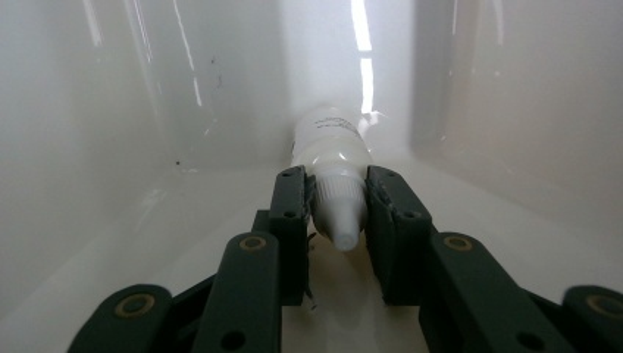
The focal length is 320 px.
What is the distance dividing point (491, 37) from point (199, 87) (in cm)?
14.2

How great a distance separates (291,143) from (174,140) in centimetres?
6.2

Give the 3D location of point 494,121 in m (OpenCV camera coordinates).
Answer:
(0.087, -0.027, 0.150)

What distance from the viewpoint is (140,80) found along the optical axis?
0.15 m

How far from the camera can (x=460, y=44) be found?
158 mm

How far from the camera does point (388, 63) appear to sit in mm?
162

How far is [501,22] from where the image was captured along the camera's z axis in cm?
14.2

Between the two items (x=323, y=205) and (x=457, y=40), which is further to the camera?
(x=457, y=40)

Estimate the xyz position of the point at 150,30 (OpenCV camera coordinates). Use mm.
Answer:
(-75, -69, 148)

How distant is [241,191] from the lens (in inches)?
6.38

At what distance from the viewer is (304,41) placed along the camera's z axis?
156 millimetres

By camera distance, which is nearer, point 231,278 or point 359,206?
point 231,278

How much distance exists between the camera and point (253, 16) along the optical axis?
15.0 cm

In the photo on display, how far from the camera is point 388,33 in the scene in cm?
15.7

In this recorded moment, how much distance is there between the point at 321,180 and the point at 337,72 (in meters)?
0.08

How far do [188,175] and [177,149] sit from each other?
0.01 m

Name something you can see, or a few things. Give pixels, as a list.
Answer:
- small white bottle (332,166)
